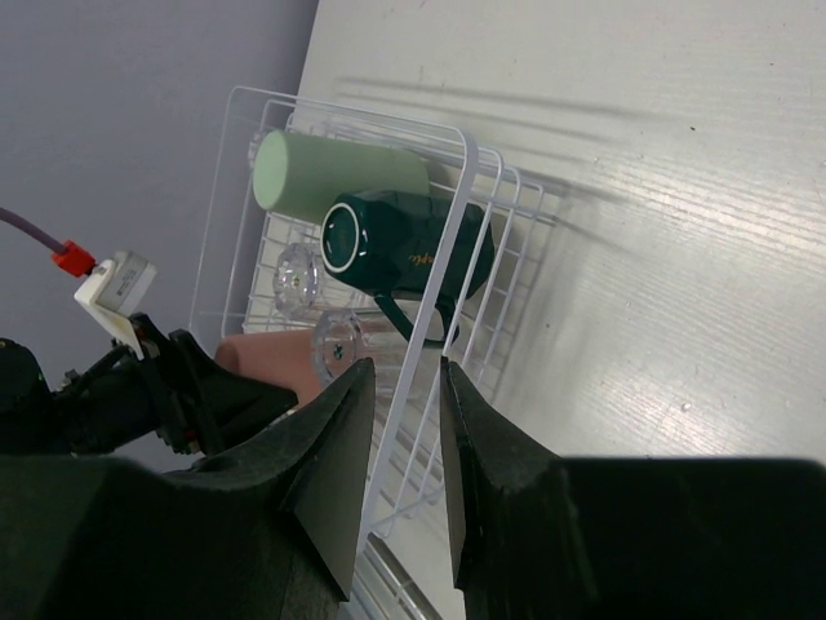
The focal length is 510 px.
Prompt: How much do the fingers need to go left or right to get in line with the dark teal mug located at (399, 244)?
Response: left by 12 mm

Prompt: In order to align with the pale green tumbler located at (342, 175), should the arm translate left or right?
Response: left

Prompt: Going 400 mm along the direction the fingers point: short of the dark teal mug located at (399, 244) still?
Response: no

